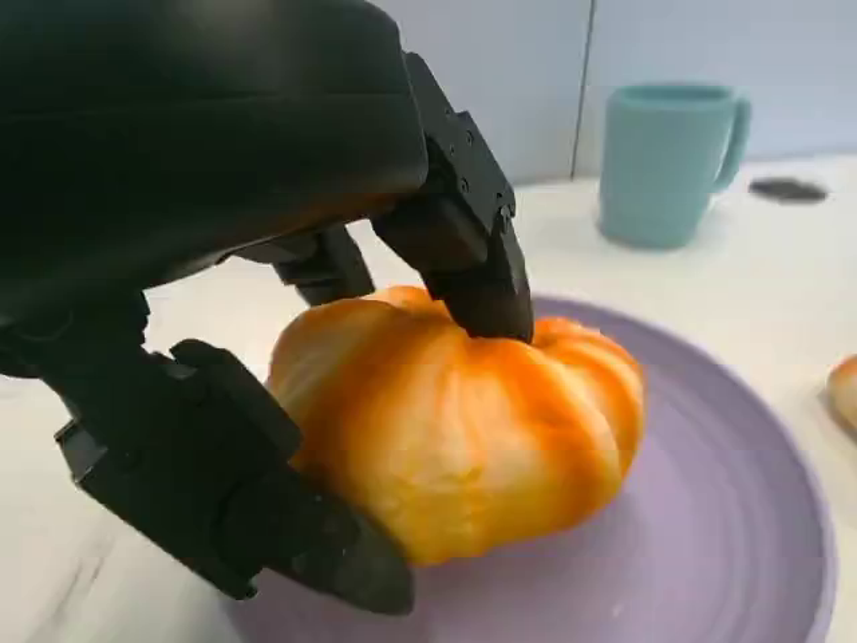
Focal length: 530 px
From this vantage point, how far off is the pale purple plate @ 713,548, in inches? 6.8 in
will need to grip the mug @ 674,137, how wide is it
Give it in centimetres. 8.9 cm
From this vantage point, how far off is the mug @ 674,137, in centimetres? 30.8 cm
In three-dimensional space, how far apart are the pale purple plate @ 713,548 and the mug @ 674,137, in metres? 0.234 m
